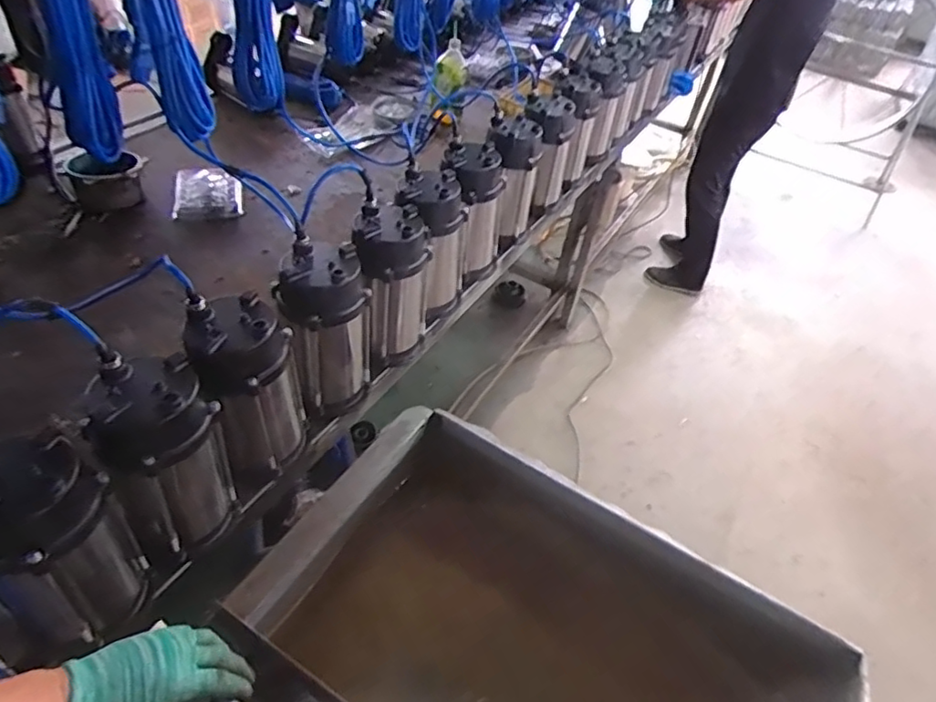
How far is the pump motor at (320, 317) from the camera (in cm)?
91.6
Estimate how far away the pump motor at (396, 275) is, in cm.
100.8
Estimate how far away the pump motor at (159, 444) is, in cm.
73.5
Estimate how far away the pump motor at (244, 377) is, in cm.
81.7
